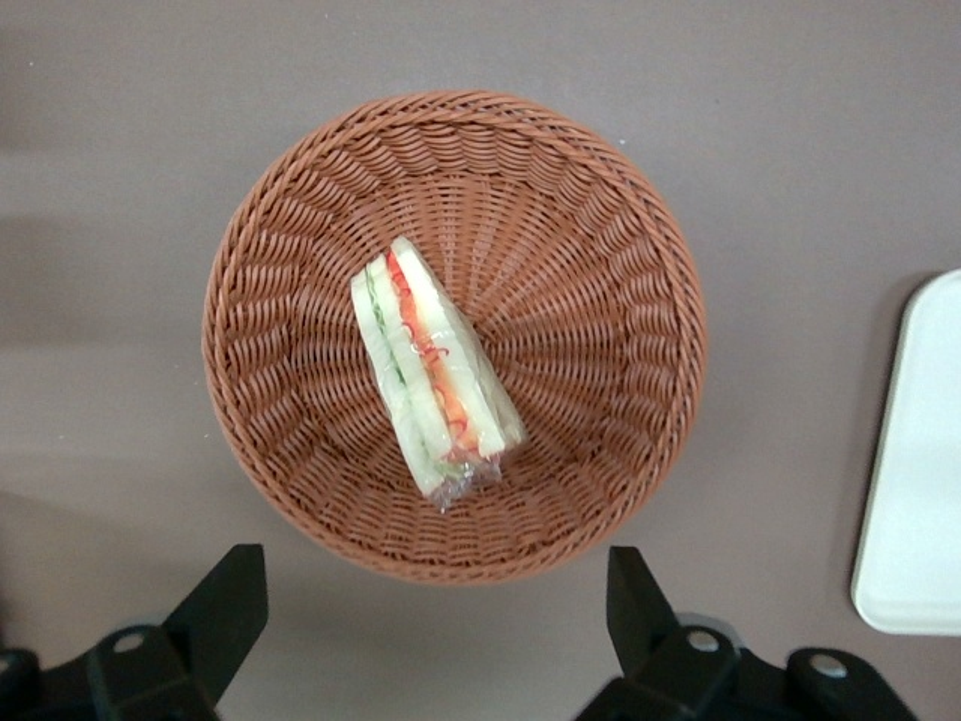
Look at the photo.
Work out the vector from the gripper's fingertips to the sandwich, giving x, y, z in centimeters along the camera axes x forward, y left, z up. Answer: (12.9, 1.4, 4.8)
